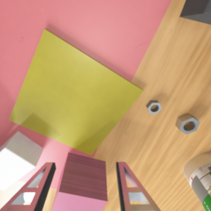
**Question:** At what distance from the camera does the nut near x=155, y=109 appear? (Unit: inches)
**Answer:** ~6.2 inches.

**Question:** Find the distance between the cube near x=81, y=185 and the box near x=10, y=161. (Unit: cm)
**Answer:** ~7.9 centimetres.

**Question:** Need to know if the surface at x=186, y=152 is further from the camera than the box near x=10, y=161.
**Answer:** Yes.

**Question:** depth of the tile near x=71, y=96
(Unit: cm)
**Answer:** ~14.4 centimetres.

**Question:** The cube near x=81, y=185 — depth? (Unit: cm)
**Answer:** ~15.3 centimetres.

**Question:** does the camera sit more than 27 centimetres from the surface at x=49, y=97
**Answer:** No.

